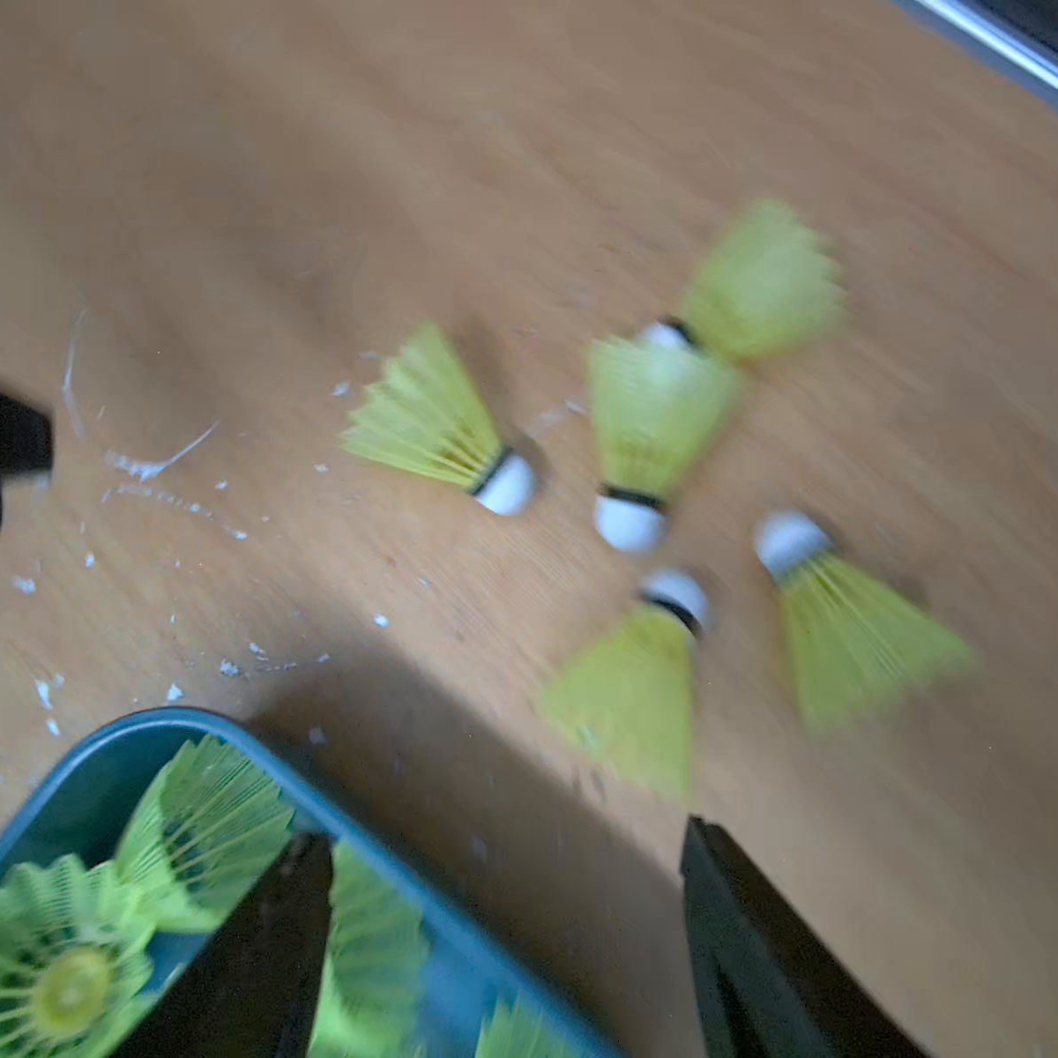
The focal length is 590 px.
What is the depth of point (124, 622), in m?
0.271
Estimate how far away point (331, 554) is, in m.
0.273
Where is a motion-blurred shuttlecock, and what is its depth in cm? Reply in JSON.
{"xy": [619, 703], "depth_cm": 23.9}
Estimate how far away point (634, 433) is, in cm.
24.9
